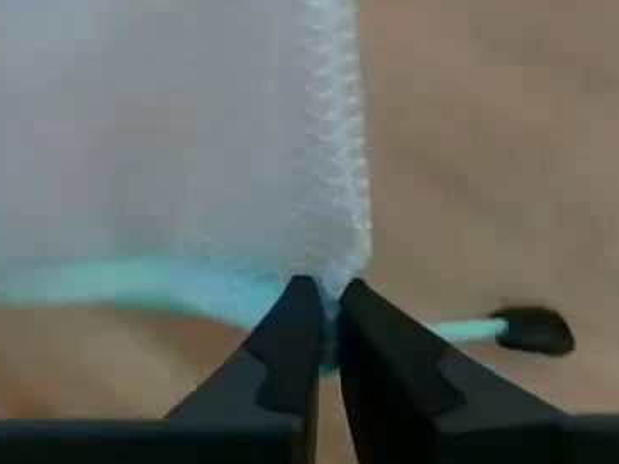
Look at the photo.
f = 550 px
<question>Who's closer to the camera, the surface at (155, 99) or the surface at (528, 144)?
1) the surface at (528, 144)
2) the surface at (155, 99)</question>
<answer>1</answer>
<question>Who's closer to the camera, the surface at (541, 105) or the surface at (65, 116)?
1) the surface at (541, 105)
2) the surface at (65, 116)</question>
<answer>1</answer>
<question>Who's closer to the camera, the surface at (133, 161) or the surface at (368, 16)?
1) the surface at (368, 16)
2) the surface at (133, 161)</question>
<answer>1</answer>
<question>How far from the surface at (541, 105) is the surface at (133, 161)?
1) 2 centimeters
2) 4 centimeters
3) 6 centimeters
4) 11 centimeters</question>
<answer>4</answer>
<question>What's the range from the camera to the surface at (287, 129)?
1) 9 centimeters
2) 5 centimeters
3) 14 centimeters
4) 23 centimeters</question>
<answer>3</answer>
